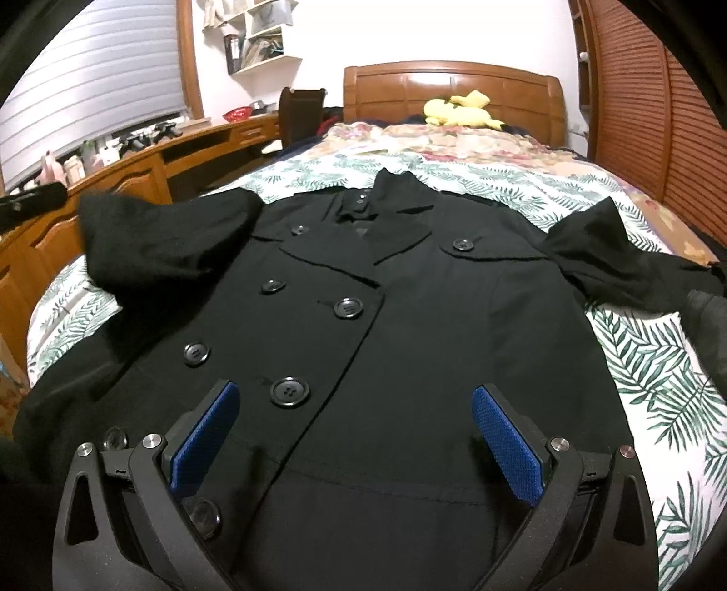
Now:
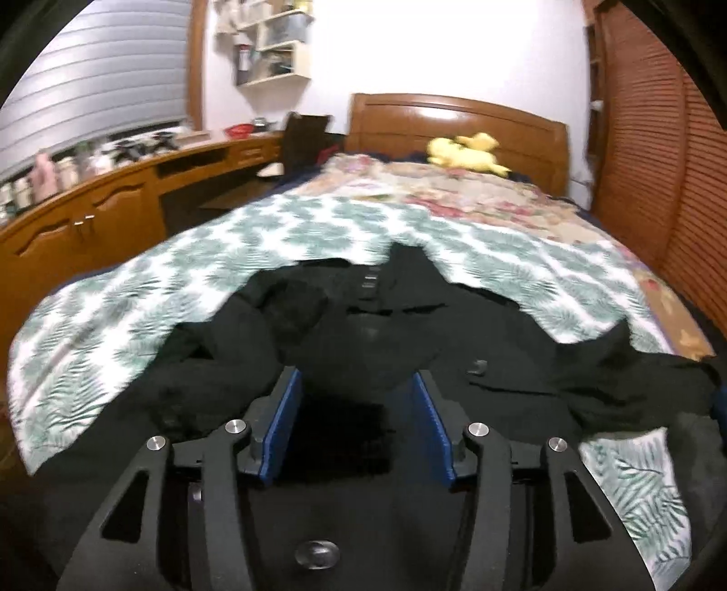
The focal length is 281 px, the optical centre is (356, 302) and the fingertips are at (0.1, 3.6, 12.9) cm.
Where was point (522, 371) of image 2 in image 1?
[509, 244]
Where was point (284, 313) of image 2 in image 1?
[274, 226]
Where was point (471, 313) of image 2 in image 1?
[460, 211]
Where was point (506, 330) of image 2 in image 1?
[494, 221]
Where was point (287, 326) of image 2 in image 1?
[276, 233]
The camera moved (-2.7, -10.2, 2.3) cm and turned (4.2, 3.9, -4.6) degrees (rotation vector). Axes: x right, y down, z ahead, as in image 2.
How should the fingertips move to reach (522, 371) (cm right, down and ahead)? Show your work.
In image 1: (509, 244)
Lens distortion: too large to triangulate
Estimated depth: about 25.6 cm
Right of the camera: about 17.8 cm
Down from the camera: about 7.3 cm
Offset = (right, down, depth) - fingertips = (17.8, 7.3, 25.6) - (0.1, 3.6, 12.9) = (17.7, 3.7, 12.7) cm
Between the fingers? no
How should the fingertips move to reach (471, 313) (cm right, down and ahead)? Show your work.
In image 1: (460, 211)
Lens distortion: too large to triangulate
Estimated depth: about 34.2 cm
Right of the camera: about 15.0 cm
Down from the camera: about 1.3 cm
Offset = (right, down, depth) - fingertips = (15.0, 1.3, 34.2) - (0.1, 3.6, 12.9) = (14.9, -2.3, 21.3) cm
Between the fingers? no
